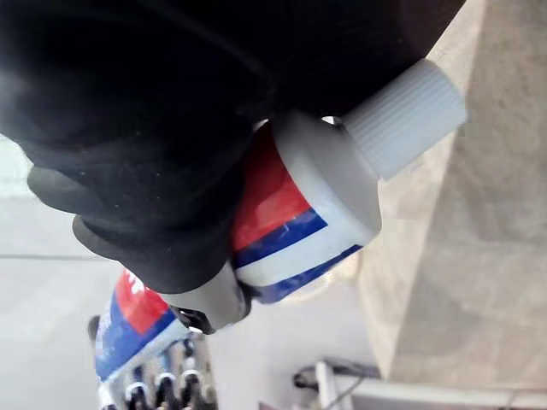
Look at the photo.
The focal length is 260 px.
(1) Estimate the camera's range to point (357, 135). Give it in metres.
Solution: approx. 0.075 m
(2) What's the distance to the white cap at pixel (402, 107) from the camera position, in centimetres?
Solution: approx. 7.1 cm
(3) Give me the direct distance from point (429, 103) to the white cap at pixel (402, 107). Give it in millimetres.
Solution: approx. 7 mm
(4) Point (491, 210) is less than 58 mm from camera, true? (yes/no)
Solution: no
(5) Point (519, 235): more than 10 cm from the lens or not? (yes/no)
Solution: yes
